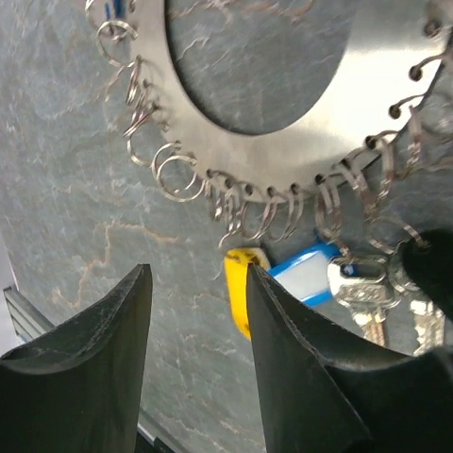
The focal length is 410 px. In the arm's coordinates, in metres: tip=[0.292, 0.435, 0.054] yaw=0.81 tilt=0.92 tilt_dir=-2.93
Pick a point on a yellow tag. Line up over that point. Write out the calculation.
Yellow tag: pixel (237, 273)
Spot straight below the gripper: (270, 241)
Offset right in the picture ≈ -0.015 m
Offset up in the picture ≈ -0.021 m
Picture right, in the arm's axes = (cos(yaw), sin(yaw)) = (cos(0.81), sin(0.81)) = (0.689, 0.724)
Picture up, in the arm's axes = (-sin(yaw), cos(yaw)) = (-0.724, 0.689)
Move = offset right * picture right + offset up * picture up = -0.015 * (0.689, 0.724) + (-0.021) * (-0.724, 0.689) = (0.005, -0.025) m
Target = tip + move = (0.292, 0.435) + (0.005, -0.025) = (0.297, 0.410) m
Distance to move = sqrt(0.005^2 + (-0.025)^2) = 0.025 m
Lined up before the move (within 0.02 m)? 0.025 >= 0.02, so no
